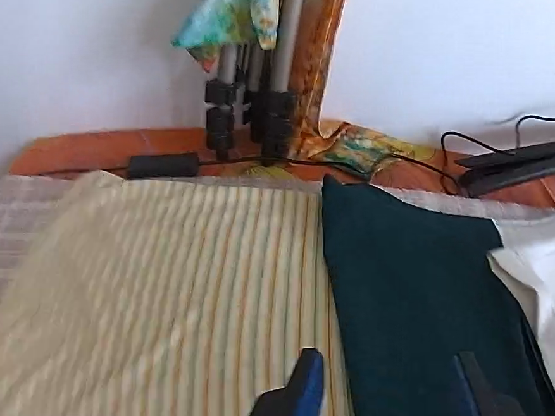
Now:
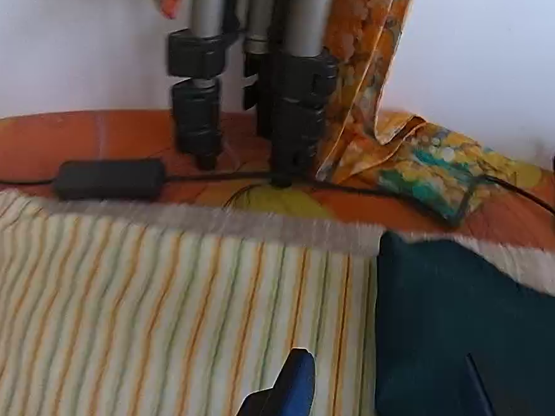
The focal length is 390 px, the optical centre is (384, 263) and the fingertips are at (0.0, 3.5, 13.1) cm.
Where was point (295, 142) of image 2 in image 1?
[276, 138]
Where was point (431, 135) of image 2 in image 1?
[355, 132]
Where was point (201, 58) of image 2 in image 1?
[226, 94]
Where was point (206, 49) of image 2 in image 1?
[229, 89]
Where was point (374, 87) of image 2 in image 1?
[317, 105]
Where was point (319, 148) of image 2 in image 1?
[289, 141]
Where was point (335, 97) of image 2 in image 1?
[296, 112]
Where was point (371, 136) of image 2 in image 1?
[317, 134]
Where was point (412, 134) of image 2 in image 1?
[343, 133]
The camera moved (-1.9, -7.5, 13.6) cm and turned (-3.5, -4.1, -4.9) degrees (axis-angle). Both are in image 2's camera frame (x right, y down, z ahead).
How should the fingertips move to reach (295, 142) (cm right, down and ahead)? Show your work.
In image 1: (276, 138)
Lens distortion: too large to triangulate
Estimated depth ≈ 17.3 cm
Right of the camera ≈ -4.1 cm
Down from the camera ≈ -5.6 cm
From the fingertips = (right, down, depth) - fingertips = (-4.1, -5.6, 17.3) - (0.0, 3.5, 13.1) = (-4.1, -9.1, 4.2) cm
Between the fingers? no
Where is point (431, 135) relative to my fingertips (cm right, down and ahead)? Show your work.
In image 1: (355, 132)
Lens distortion: too large to triangulate
Estimated depth ≈ 22.0 cm
Right of the camera ≈ 2.8 cm
Down from the camera ≈ -7.5 cm
From the fingertips = (right, down, depth) - fingertips = (2.8, -7.5, 22.0) - (0.0, 3.5, 13.1) = (2.8, -11.0, 8.9) cm
Between the fingers? no
